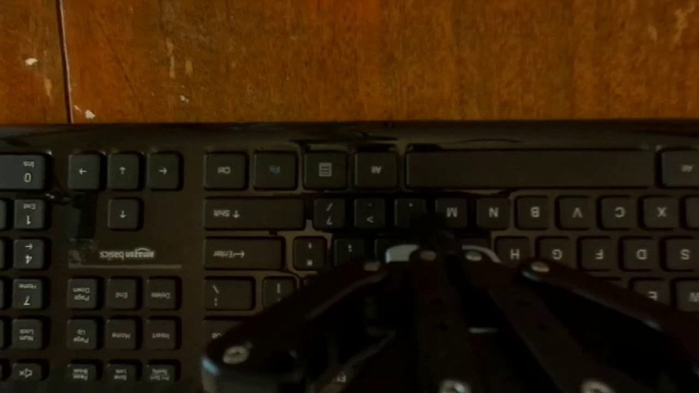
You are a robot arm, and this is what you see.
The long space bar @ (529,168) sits 184 millimetres from the camera.
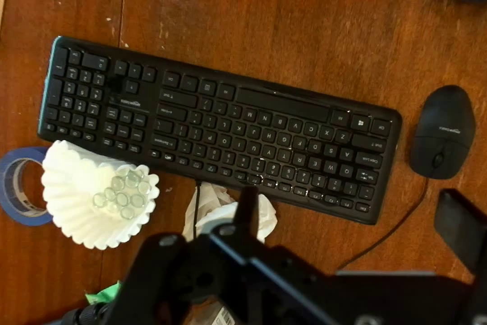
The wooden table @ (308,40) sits 394 millimetres from the camera.
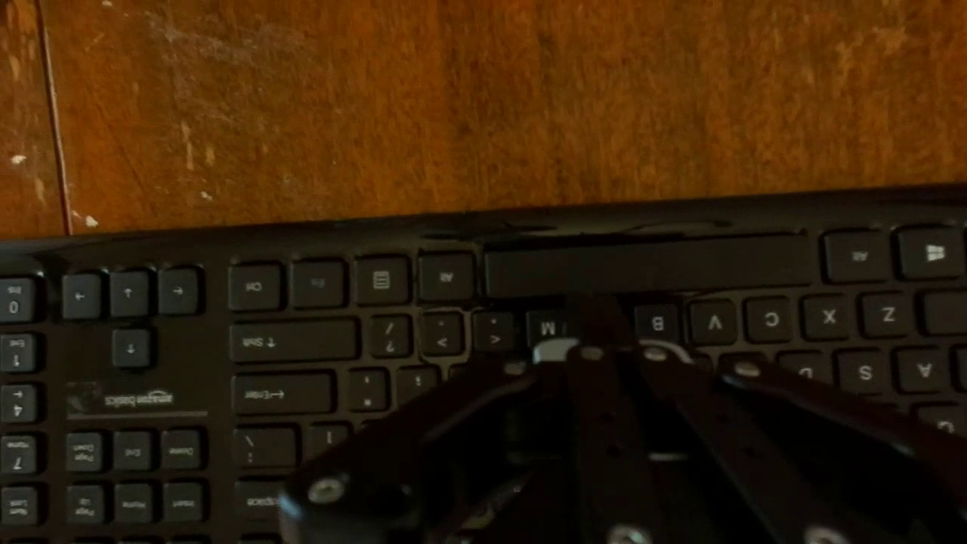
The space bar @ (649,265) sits 193 millimetres from the camera.
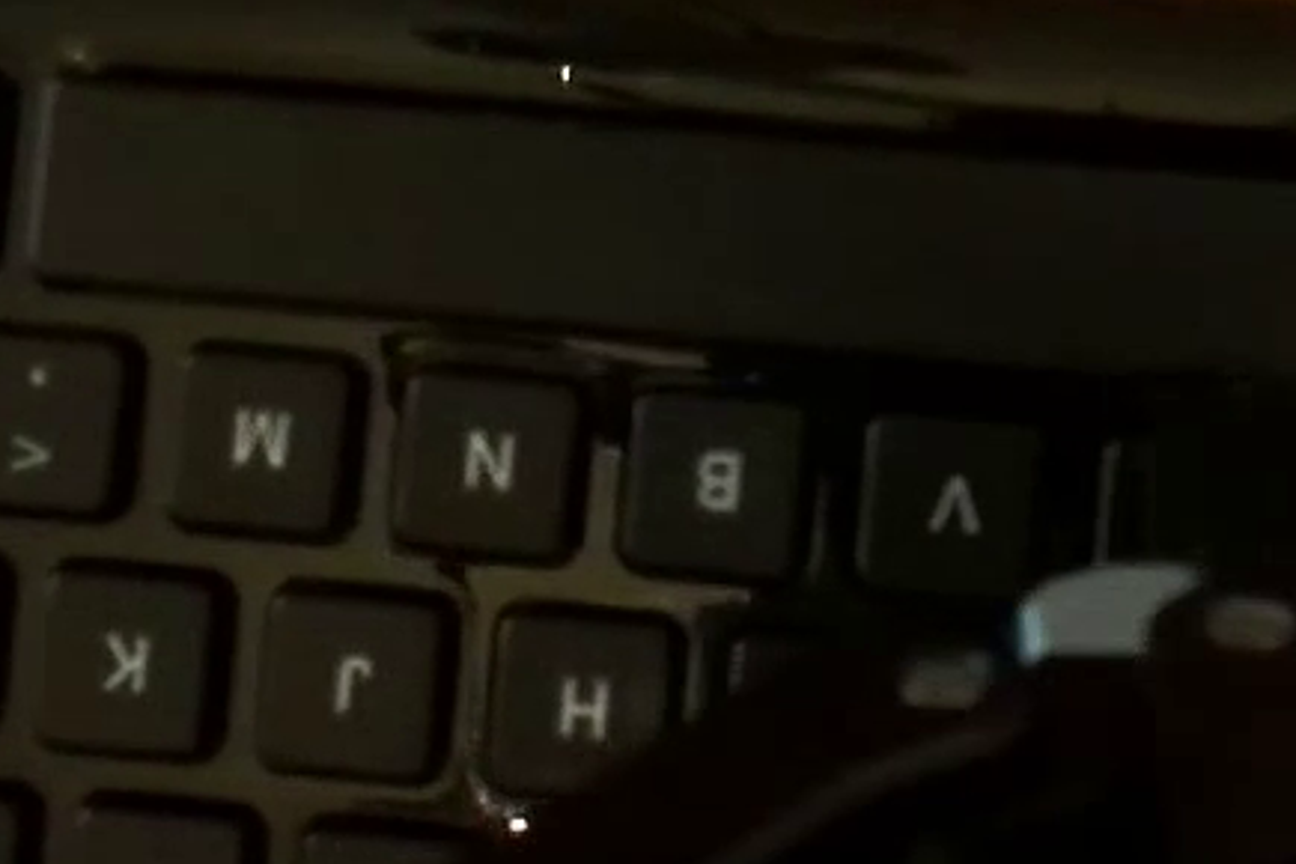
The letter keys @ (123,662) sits 179 millimetres from the camera.
